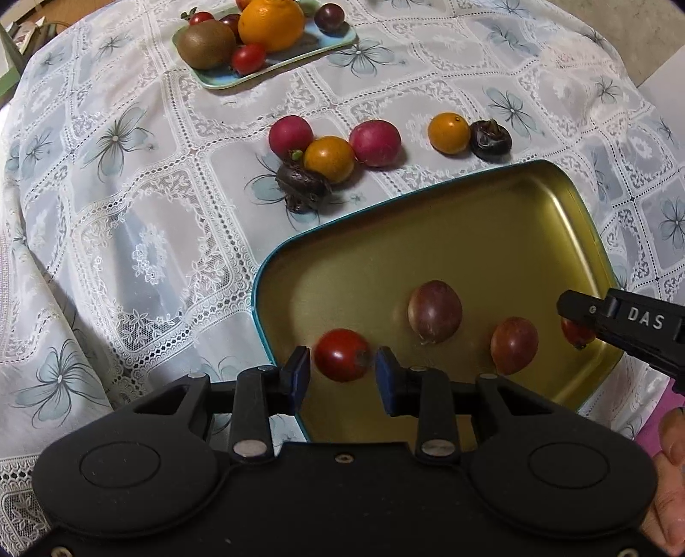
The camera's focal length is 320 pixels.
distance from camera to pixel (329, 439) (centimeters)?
19.3 cm.
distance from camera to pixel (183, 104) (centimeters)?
23.9 cm.
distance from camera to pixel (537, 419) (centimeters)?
6.3 cm.
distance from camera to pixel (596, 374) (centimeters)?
22.9 cm.
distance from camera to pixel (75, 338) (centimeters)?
18.4 cm.
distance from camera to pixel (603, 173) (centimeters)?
32.7 cm.
